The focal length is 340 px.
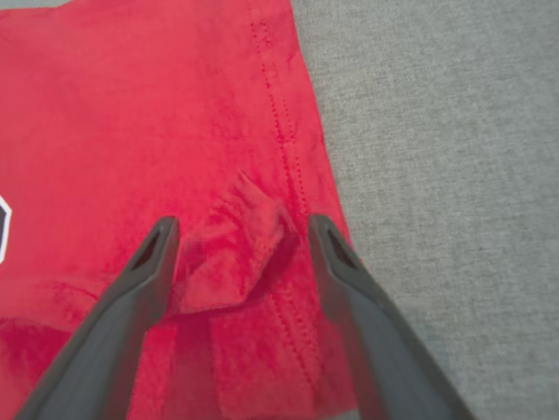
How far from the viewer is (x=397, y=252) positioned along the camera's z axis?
12.1 cm

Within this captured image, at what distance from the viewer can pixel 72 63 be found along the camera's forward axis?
15.8 centimetres

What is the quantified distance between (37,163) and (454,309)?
17.8cm

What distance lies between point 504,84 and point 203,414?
162 mm

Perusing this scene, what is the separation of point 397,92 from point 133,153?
11.2 centimetres

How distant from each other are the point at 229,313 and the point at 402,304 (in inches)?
2.21

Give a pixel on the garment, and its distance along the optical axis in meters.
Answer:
(67, 124), 0.147 meters

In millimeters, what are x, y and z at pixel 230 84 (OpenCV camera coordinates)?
(-20, -53, 139)

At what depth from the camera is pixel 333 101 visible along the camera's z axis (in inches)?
5.61

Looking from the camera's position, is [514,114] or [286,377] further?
[514,114]

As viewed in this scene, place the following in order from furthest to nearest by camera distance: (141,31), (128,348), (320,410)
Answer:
(141,31) → (320,410) → (128,348)

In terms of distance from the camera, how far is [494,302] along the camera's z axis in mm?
114

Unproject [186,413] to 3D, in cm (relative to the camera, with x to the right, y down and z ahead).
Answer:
(-3.0, 6.6, 10.8)

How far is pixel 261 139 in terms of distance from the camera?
0.129 m

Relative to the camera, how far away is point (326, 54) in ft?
0.498

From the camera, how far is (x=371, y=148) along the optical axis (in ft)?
0.439

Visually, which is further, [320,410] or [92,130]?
[92,130]

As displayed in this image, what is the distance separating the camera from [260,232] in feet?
0.377
